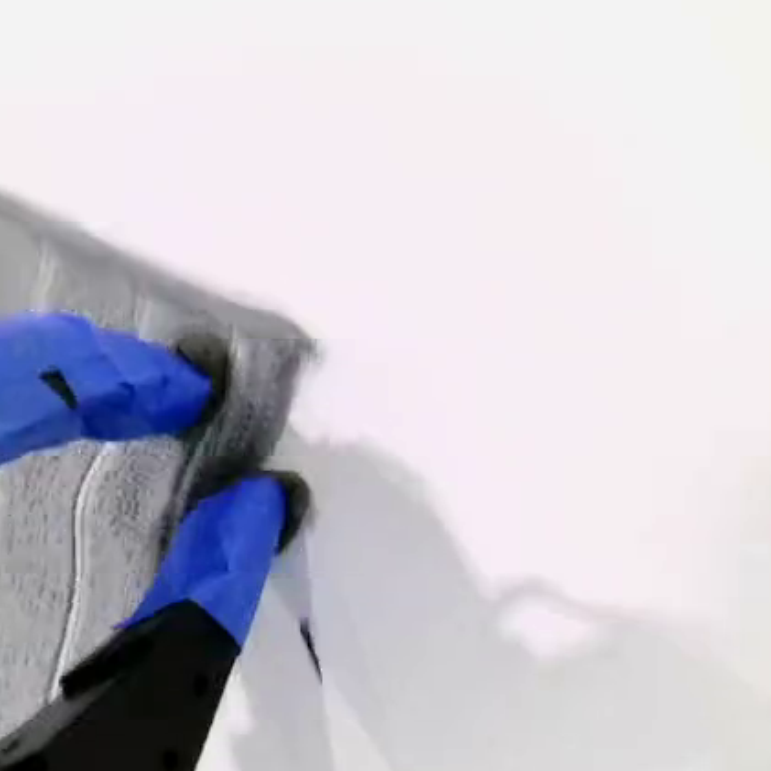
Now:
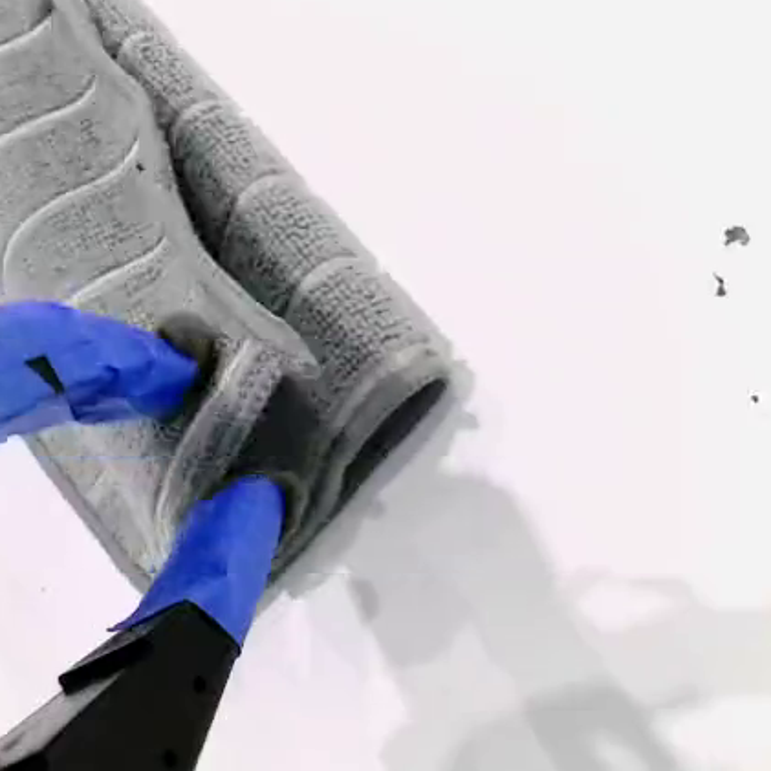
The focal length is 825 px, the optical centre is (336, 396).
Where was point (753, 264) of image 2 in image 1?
out of view
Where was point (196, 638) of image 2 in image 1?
on the gripper
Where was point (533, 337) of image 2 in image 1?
out of view
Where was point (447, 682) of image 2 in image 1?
out of view
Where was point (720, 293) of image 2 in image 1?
out of view
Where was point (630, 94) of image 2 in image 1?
out of view
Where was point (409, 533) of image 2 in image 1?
out of view
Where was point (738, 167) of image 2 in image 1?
out of view
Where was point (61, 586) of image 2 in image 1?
out of view
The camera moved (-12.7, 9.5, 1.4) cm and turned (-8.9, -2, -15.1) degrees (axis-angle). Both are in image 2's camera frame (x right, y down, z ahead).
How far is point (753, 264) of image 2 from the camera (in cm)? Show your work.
Same point in image 1: out of view, so can't triangulate
Depth by eye ≈ 13.7 cm
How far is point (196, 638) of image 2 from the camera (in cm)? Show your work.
Same point in image 1: it moves with the camera, so can't triangulate
Depth by eye ≈ 10.5 cm
